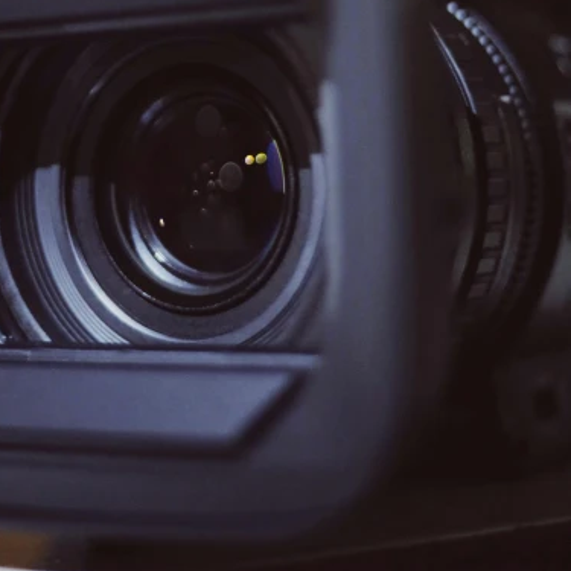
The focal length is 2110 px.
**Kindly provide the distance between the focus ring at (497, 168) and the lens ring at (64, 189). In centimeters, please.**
8.2cm

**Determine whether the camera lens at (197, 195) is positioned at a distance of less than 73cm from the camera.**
yes

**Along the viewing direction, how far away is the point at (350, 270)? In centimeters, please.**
30.6cm

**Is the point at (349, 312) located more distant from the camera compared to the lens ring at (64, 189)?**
no

